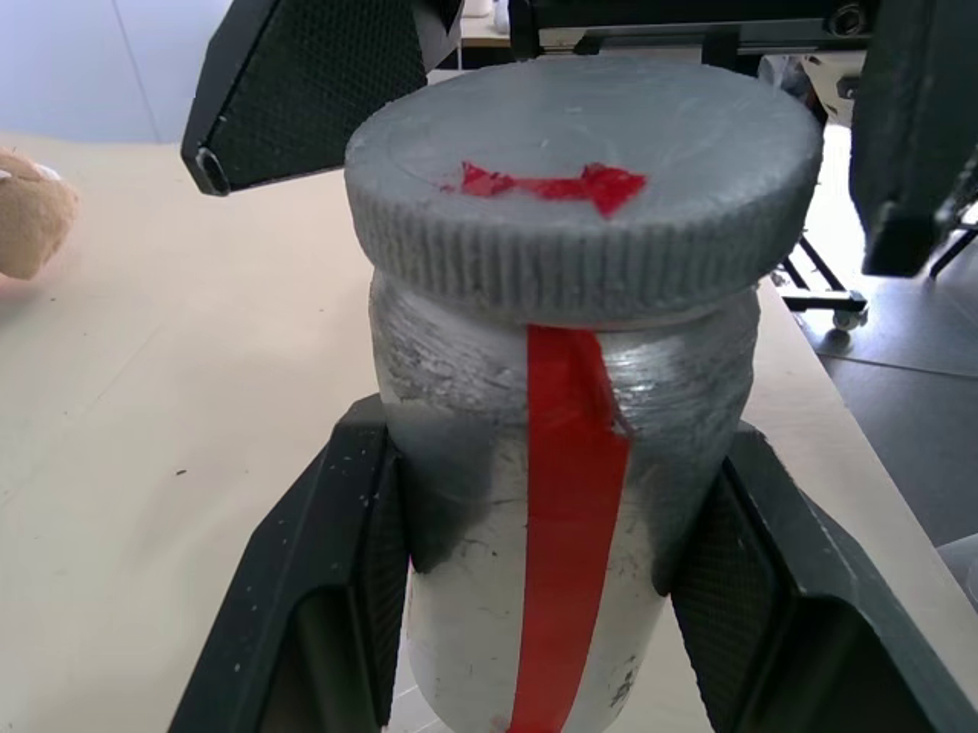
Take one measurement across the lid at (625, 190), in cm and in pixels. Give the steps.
Real span ≈ 4.4 cm
Edges: (347, 190), (812, 190)
Span in pixels = 812 - 347 = 465 px
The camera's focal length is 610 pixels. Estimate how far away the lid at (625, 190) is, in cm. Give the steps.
Distance from the camera = focal length · real span / span in pixels = 610 · 4.4 / 465 = 5.8 cm
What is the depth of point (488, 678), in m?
0.08
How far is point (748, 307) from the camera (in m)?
0.06
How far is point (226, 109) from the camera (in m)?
0.07
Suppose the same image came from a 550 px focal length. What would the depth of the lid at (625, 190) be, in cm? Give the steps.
Distance from the camera = focal length · real span / span in pixels = 550 · 4.4 / 465 = 5.2 cm
